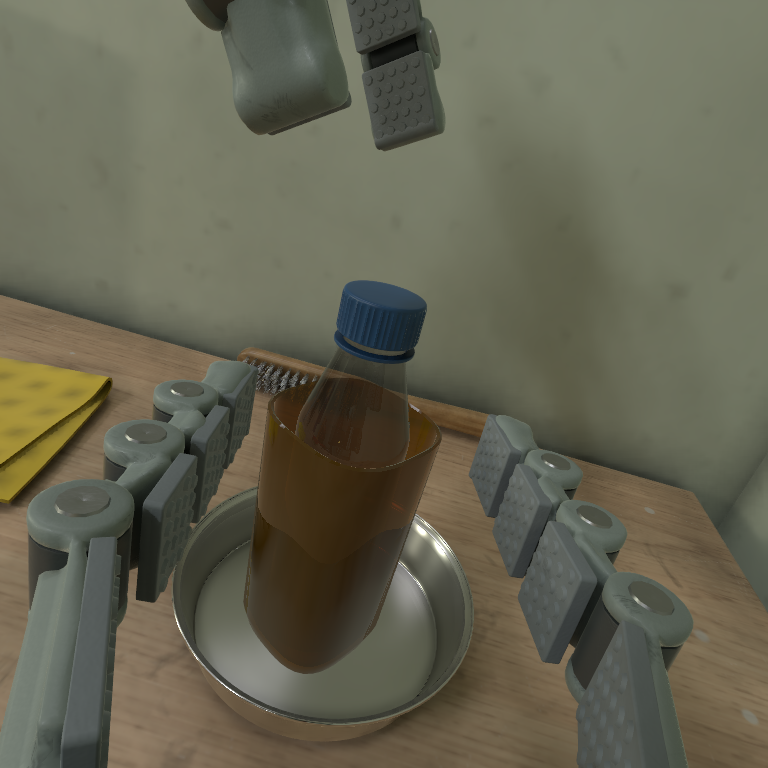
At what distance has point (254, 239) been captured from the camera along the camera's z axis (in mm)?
501

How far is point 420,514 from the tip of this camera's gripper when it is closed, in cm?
25.6

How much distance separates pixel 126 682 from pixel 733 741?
311mm

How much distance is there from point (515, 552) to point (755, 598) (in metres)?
0.380

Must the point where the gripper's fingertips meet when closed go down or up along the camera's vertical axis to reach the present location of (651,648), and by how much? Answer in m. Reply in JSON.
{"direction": "down", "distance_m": 0.025}

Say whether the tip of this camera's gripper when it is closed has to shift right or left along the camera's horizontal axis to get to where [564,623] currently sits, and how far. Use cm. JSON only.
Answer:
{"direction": "right", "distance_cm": 3.9}

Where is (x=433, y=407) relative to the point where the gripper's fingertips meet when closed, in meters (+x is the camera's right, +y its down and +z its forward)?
(0.051, 0.004, 0.346)

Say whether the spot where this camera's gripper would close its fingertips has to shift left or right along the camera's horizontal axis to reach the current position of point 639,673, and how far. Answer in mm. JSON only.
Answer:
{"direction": "right", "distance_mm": 42}

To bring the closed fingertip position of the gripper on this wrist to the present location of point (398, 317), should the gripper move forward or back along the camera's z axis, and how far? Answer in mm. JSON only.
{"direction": "forward", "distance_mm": 36}

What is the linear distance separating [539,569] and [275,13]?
0.125 m

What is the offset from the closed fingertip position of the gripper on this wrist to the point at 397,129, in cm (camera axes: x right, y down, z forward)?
(0.9, -10.2, 2.6)

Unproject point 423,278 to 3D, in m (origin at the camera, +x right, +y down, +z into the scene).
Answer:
(0.037, -0.098, 0.490)

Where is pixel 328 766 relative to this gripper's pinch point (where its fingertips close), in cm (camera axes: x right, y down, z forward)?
(-1.9, 14.7, 7.8)

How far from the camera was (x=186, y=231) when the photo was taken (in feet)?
1.670

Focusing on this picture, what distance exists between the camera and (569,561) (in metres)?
0.102

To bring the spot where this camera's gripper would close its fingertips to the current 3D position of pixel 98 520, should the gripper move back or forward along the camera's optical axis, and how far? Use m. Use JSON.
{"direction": "back", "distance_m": 0.068}

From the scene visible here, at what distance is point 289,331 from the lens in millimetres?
534

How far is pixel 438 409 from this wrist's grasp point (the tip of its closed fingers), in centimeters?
35.1

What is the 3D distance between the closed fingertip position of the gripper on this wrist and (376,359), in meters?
0.050

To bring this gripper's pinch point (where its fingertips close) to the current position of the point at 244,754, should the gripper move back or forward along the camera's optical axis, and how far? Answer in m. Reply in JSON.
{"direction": "forward", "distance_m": 0.075}
